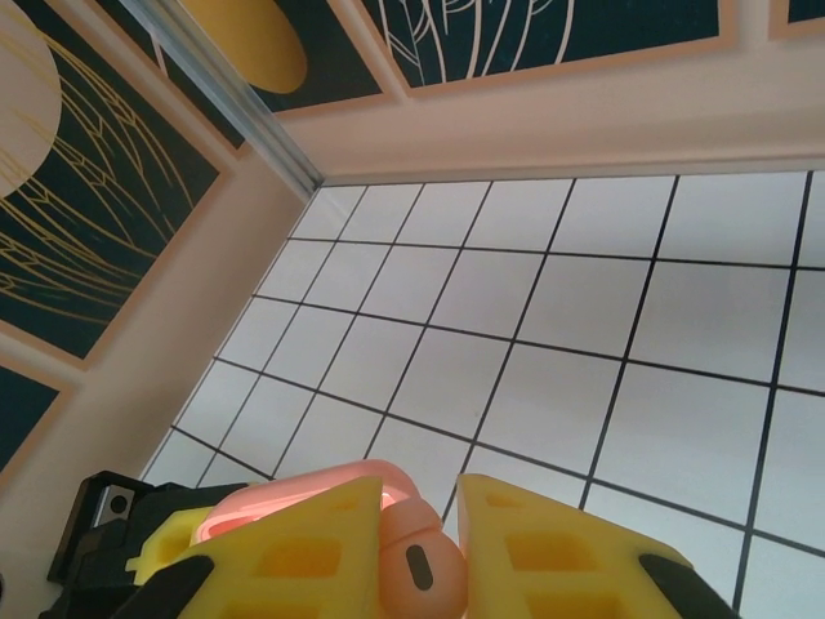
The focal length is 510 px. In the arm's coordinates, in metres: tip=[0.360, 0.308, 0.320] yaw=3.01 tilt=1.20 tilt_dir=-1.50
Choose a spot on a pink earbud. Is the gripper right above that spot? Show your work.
Pink earbud: at (415, 568)
Where the gripper would land: (423, 502)
Offset right in the image ≈ -0.001 m
Offset up in the image ≈ -0.011 m
Image right, in the arm's axes = (cos(yaw), sin(yaw)) = (cos(3.01), sin(3.01)) = (-0.991, 0.131)
Image up, in the arm's axes = (-sin(yaw), cos(yaw)) = (-0.131, -0.991)
Move = offset right × image right + offset up × image up = -0.001 × (-0.991, 0.131) + (-0.011) × (-0.131, -0.991) = (0.002, 0.011) m
Target = tip + move = (0.360, 0.308) + (0.002, 0.011) = (0.362, 0.319) m
Distance to move = √(0.002² + 0.011²) = 0.011 m
Lined up (within 0.02 m)? 0.011 < 0.02, so yes
